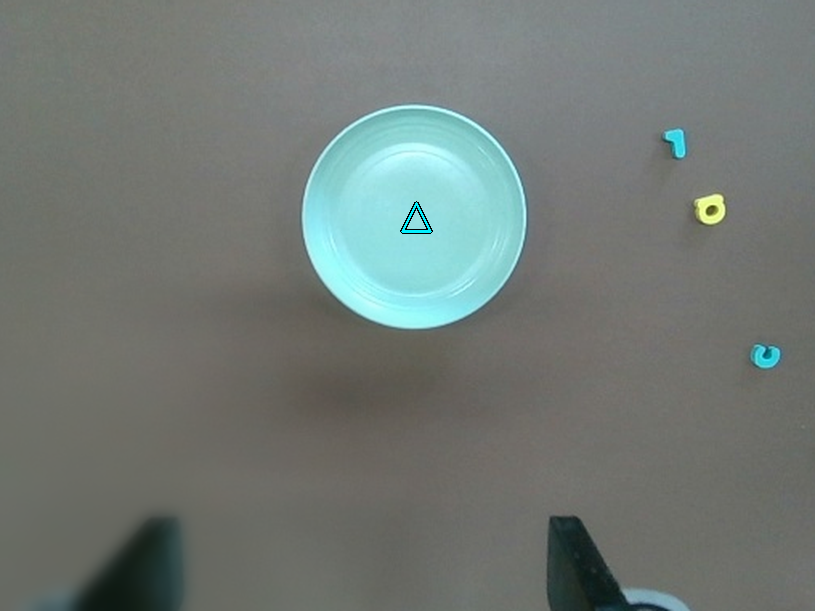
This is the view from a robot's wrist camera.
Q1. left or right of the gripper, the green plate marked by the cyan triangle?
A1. Right

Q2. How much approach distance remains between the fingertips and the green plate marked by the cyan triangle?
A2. 16 inches

